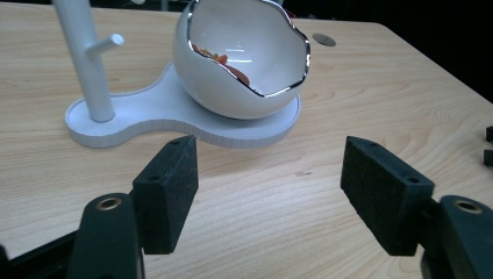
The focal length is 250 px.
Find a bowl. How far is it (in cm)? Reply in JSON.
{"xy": [242, 48], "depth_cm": 29.0}
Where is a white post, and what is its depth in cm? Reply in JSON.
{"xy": [86, 49], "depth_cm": 17.7}
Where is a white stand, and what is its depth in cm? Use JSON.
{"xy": [107, 117], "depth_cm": 22.8}
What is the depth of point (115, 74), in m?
0.29
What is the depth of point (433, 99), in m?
0.43
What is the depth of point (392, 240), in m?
0.07
